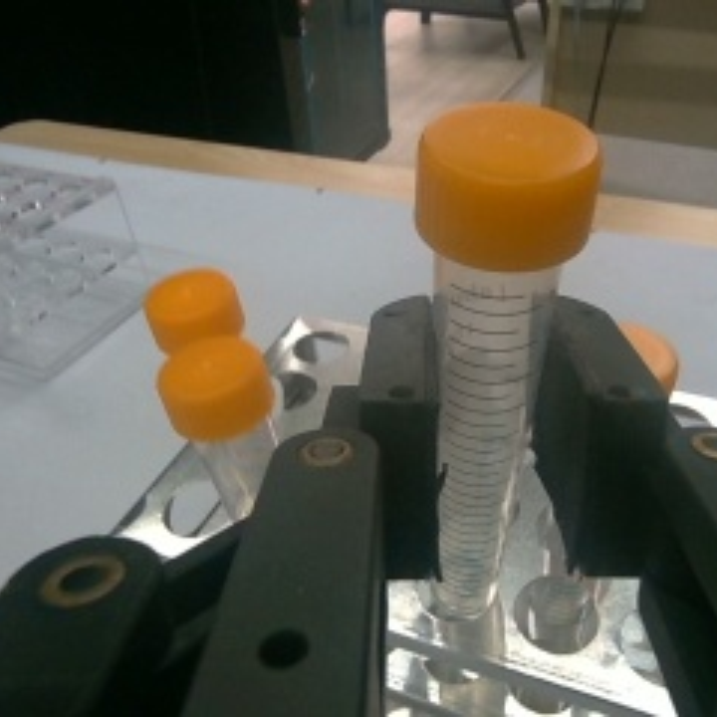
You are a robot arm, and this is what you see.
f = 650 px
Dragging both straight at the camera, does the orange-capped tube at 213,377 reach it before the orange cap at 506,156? no
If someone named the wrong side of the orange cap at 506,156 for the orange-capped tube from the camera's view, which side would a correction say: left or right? left
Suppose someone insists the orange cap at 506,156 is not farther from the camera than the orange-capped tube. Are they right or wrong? right
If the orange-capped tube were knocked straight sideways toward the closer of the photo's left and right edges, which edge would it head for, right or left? left
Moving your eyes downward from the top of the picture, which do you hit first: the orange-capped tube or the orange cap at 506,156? the orange cap
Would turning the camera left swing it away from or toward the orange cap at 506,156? away from
